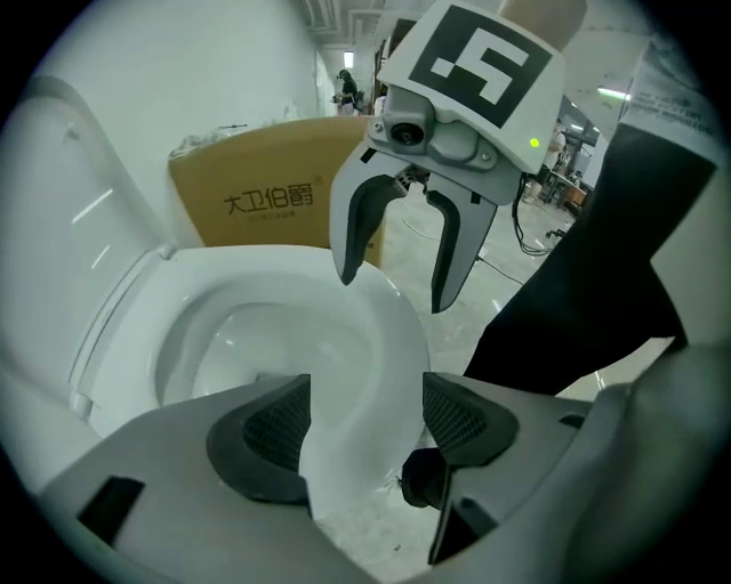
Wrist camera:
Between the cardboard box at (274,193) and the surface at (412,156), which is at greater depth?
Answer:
The cardboard box at (274,193) is the farther one.
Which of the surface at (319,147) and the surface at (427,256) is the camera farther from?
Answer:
The surface at (427,256), it's more distant.
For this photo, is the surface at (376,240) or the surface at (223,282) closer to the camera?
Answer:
The surface at (223,282) is nearer the lens.
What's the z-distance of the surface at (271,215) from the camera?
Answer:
Estimated at 0.542 meters.
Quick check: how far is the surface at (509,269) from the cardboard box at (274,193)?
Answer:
Estimated: 1.335 meters.
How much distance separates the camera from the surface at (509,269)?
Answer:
Close to 0.940 meters.
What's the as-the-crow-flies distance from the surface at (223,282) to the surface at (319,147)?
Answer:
Close to 0.444 meters.
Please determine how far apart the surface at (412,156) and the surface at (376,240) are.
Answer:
Around 0.585 meters.
